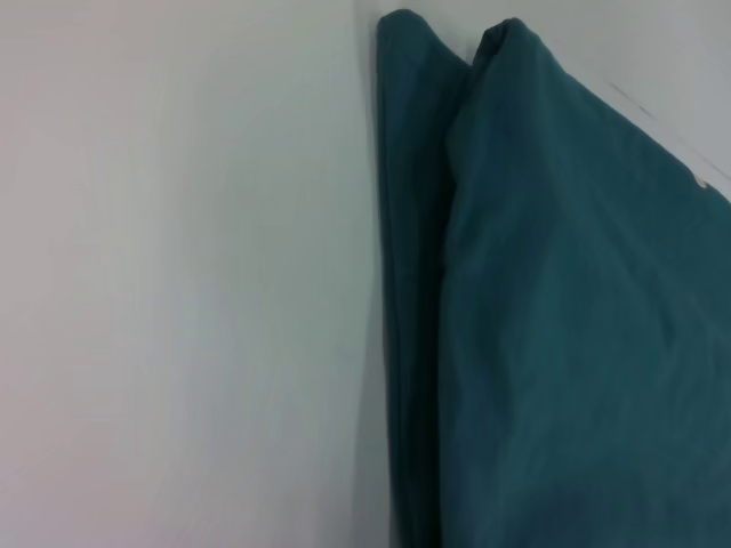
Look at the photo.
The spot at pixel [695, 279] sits 35.9 centimetres from the camera.
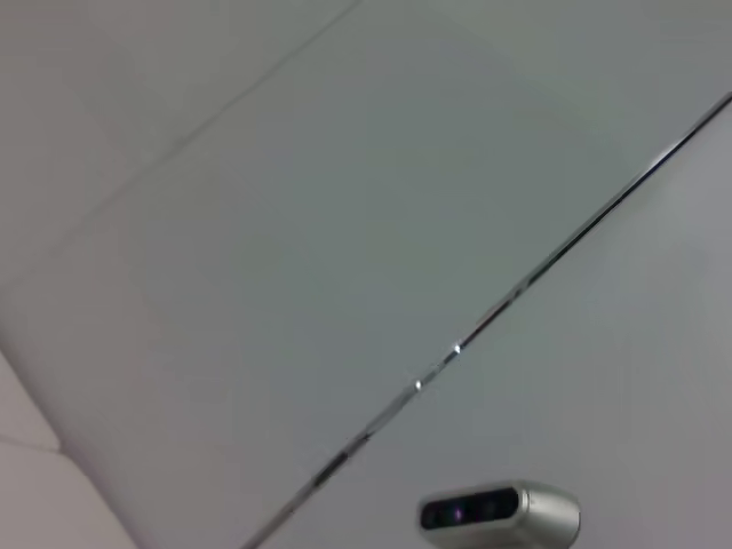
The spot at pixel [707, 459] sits 60.5 centimetres from the camera.
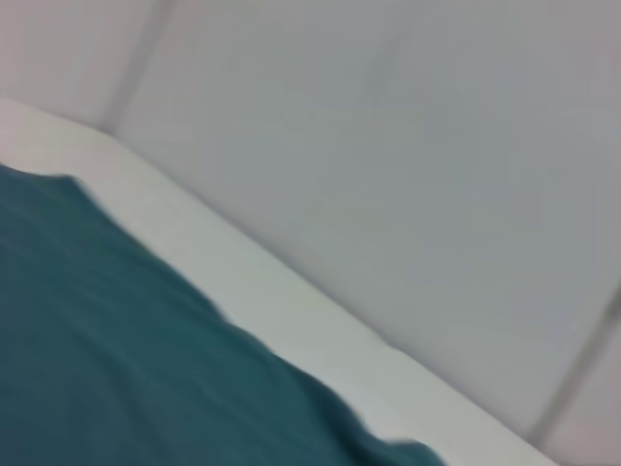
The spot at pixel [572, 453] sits 79.3 centimetres from the camera.
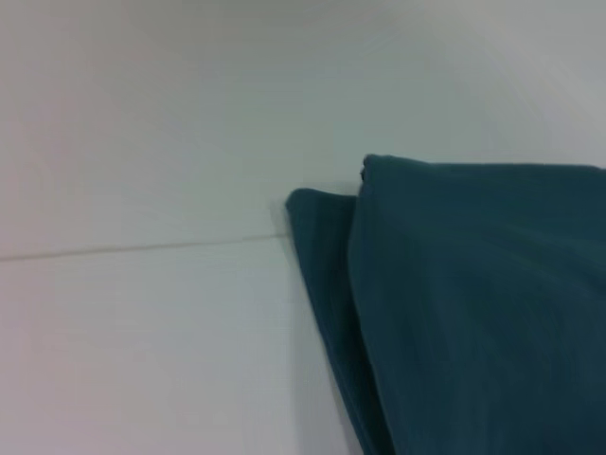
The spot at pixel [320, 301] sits 29.4 centimetres from the camera.
